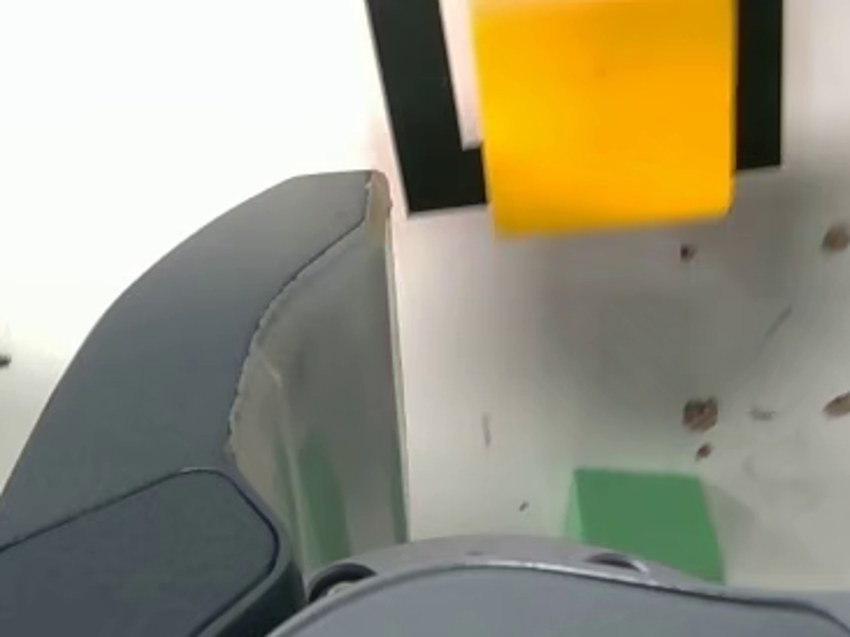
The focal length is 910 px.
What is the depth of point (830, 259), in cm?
24.1
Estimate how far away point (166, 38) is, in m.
0.231
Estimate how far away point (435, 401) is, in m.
0.277
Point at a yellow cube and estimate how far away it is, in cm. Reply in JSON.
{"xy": [602, 19], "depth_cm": 13.8}
